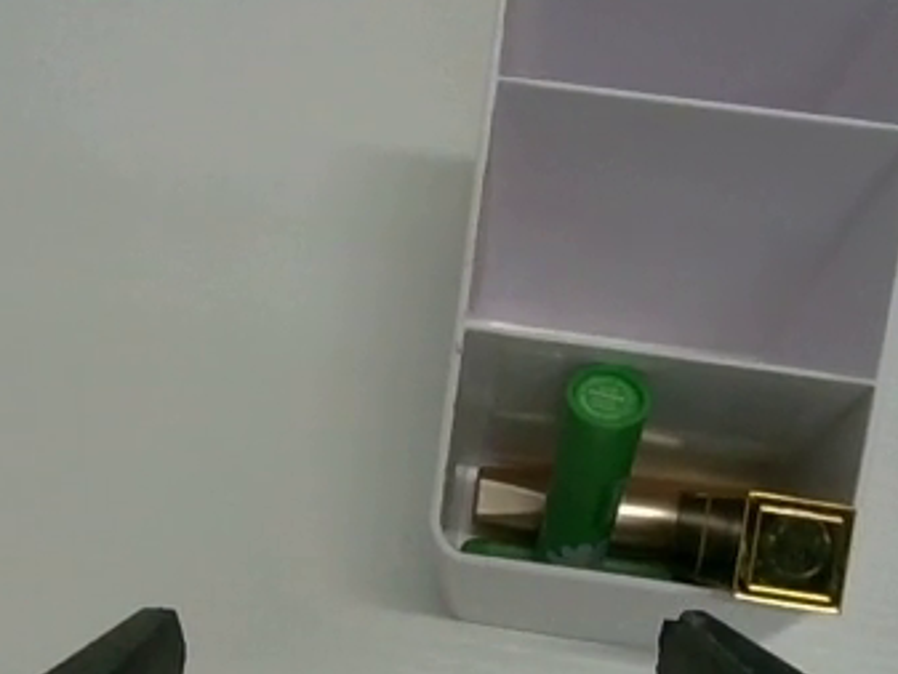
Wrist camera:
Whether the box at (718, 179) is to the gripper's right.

Yes.

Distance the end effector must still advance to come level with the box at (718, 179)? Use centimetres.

It's 14 centimetres.

